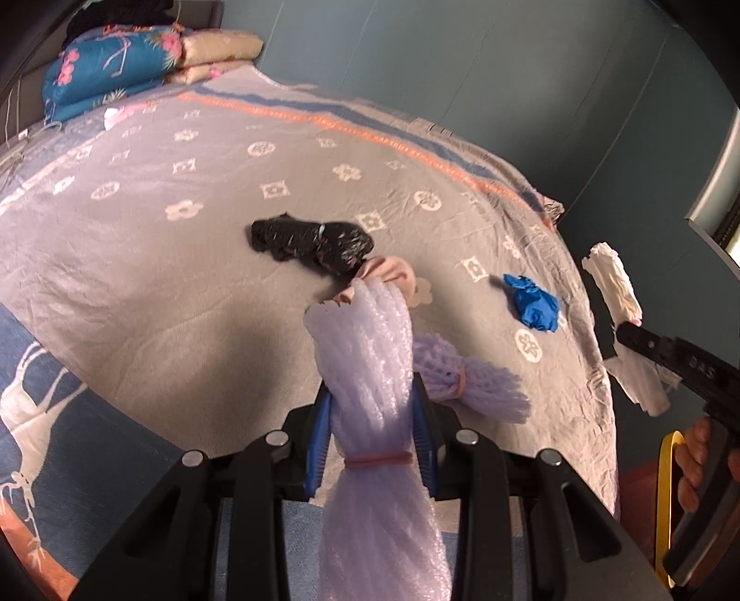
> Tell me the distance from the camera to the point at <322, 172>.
38.8 centimeters.
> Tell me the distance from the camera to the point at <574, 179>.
115.0 centimeters.
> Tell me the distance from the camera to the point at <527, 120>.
105.6 centimeters.
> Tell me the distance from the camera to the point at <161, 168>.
29.3 centimeters.
